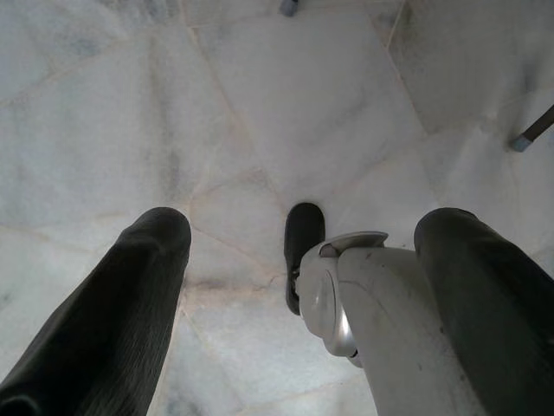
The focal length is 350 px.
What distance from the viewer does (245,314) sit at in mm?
617

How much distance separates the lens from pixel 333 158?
1.990 ft

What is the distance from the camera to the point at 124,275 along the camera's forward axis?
0.068 meters

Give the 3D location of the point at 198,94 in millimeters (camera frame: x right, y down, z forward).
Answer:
(-137, -189, 599)

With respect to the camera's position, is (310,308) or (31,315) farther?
(31,315)

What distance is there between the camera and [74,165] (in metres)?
0.611

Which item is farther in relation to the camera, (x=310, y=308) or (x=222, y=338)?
(x=222, y=338)

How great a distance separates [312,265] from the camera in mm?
340

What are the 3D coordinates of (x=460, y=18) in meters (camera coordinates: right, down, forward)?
(0.307, -0.320, 0.603)

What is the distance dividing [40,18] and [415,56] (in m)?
0.631

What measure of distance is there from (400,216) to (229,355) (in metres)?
0.381

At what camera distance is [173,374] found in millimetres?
622

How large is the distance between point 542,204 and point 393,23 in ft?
1.329

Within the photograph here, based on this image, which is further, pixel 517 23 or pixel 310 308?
pixel 517 23

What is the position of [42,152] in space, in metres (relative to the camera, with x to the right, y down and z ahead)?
(-0.407, -0.095, 0.611)

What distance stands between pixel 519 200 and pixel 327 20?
45.4 cm

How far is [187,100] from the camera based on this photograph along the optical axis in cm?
60.1

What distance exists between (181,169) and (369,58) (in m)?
0.369

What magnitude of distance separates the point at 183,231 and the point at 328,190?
0.527 meters

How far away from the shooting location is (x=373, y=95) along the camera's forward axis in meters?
0.604

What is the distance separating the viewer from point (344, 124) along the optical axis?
1.982ft
